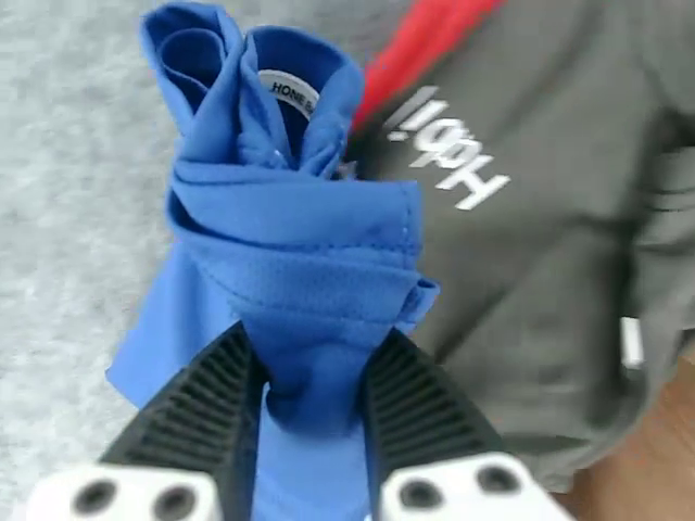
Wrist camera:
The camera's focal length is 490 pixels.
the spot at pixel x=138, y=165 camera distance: 20.4 cm
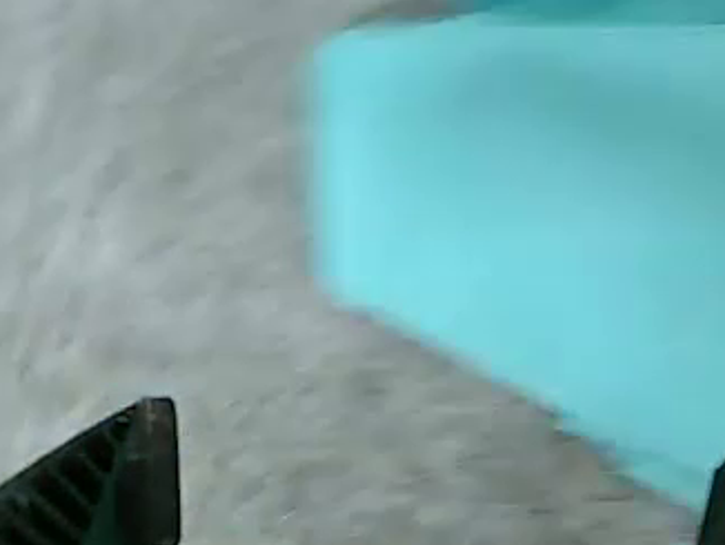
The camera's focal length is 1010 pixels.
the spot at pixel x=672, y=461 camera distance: 24.4 cm
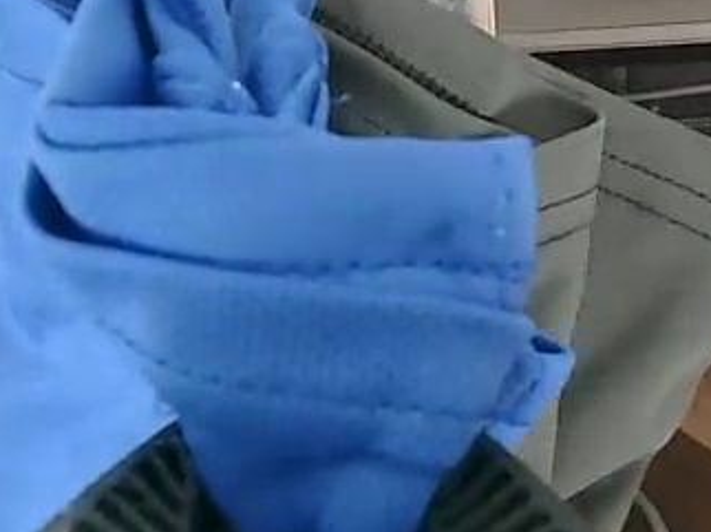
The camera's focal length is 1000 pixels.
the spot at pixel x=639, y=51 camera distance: 97.4 cm
